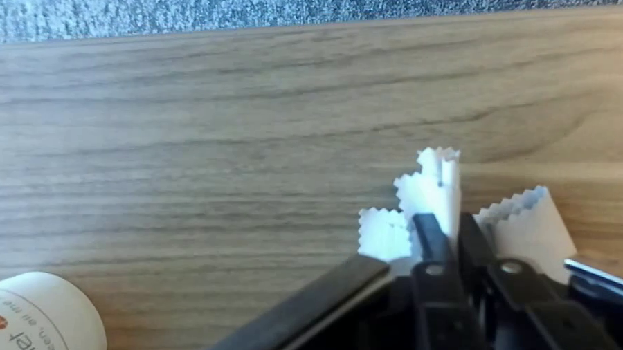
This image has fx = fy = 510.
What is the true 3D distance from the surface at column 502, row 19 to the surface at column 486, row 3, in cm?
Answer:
About 77.8 centimeters, straight-line.
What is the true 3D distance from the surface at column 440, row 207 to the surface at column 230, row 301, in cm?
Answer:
About 10.1 centimeters, straight-line.
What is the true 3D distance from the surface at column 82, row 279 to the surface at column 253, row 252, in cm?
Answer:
About 8.3 centimeters, straight-line.
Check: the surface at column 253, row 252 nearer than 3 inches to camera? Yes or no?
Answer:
No.
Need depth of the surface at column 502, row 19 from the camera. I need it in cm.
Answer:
Depth: 16.9 centimeters.
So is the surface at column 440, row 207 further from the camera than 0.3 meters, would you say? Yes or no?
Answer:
No.
